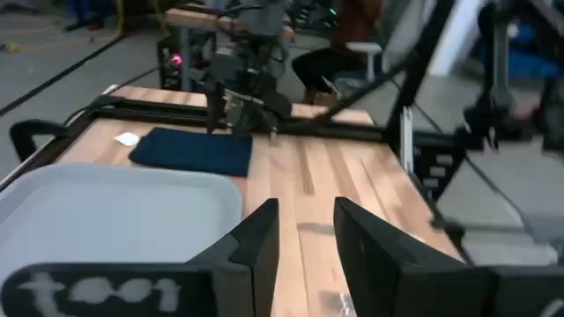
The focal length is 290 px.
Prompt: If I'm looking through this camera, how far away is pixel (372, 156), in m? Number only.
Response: 0.698

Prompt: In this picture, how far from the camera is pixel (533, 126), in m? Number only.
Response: 0.645

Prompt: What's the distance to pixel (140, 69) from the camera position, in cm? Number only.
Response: 290.3

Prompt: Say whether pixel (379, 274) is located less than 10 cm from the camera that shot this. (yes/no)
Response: yes

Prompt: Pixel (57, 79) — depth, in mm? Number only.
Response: 2457

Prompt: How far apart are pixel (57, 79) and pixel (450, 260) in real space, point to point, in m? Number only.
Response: 3.209

